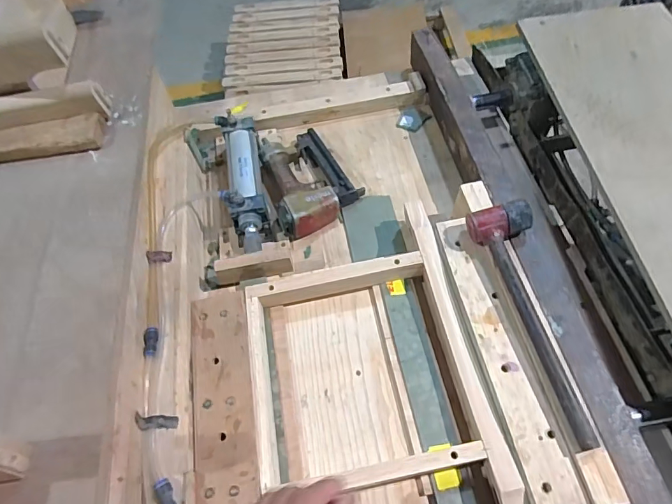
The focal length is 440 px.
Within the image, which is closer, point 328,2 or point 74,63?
point 74,63

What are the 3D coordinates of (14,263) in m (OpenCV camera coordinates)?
(-0.434, 0.015, 0.594)

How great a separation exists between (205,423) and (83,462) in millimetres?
135

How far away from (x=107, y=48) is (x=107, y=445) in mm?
708

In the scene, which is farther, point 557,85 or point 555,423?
point 557,85

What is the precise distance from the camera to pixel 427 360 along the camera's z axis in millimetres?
623

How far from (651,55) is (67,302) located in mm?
999

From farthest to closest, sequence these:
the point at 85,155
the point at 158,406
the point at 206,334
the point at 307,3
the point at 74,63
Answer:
the point at 307,3
the point at 74,63
the point at 85,155
the point at 206,334
the point at 158,406

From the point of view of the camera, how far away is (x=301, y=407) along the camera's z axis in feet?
2.003

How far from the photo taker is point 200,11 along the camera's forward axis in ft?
7.209

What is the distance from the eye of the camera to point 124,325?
56.1cm

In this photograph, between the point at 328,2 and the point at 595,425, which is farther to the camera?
the point at 328,2

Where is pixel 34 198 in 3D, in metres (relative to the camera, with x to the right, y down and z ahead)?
(-0.445, -0.079, 0.648)

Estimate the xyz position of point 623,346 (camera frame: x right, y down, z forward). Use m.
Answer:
(0.419, 0.138, 0.641)

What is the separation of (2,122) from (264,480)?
647mm

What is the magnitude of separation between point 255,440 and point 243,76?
5.291ft

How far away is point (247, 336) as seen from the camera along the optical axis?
619 millimetres

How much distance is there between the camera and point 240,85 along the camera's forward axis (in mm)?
1799

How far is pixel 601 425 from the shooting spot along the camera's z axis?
523 millimetres

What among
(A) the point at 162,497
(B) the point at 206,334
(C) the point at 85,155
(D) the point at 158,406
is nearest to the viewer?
(A) the point at 162,497

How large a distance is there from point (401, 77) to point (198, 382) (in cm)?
73.0

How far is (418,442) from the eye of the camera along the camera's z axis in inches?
22.59

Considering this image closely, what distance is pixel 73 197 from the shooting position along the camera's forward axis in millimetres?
646
